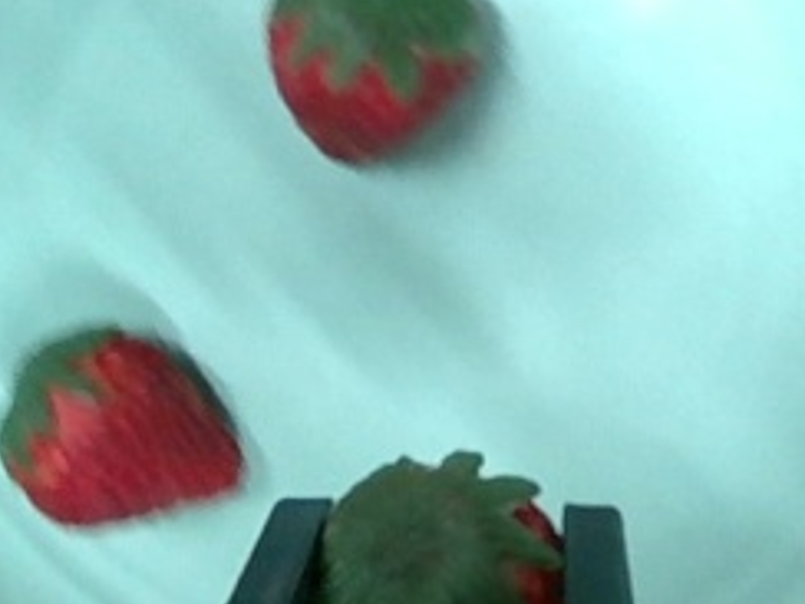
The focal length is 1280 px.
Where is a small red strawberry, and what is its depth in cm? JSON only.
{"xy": [113, 427], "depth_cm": 19.8}
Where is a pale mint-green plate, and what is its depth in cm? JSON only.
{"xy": [707, 275], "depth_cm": 20.3}
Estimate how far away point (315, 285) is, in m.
0.21
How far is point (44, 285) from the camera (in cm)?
21.6
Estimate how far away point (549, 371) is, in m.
0.21
